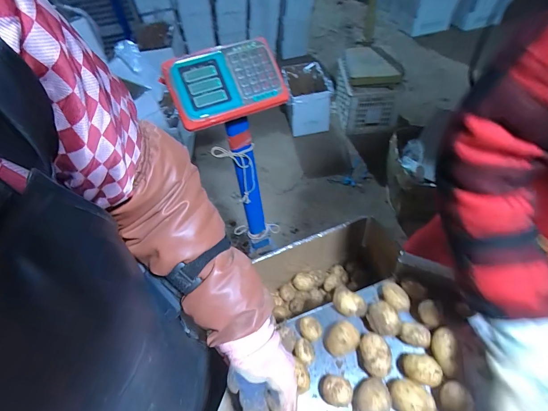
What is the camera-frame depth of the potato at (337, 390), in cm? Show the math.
Edge pixels: (318, 390), (352, 390)
Actual size parallel to the image plane: about 5.0 cm
Size in the image = 352 - 318 = 34 px
Focal length: about 310 px
Depth = focal length * actual size / size in the image = 310 * 5.0 / 34 = 45.6 cm
